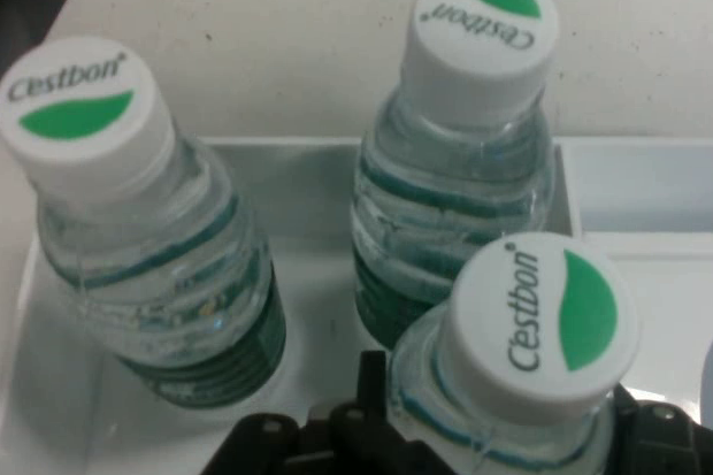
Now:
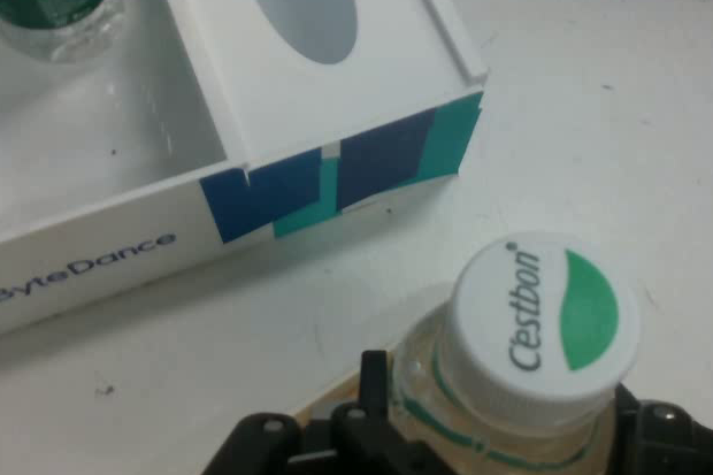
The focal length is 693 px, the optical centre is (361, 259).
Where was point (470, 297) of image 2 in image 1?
moved
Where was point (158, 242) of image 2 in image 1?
out of view
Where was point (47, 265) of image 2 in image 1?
out of view
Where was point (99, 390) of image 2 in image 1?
out of view
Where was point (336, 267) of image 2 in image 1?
out of view
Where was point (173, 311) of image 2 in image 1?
out of view
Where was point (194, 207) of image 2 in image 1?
out of view
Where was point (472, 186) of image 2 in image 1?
out of view
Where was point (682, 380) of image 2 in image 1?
out of view
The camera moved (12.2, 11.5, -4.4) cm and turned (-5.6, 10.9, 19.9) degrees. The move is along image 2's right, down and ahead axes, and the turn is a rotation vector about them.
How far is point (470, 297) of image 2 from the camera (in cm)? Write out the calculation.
Match in image 1: it moved, so can't triangulate
Depth: about 13.6 cm
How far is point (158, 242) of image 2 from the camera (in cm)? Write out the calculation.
Match in image 1: out of view, so can't triangulate
Depth: about 27.7 cm
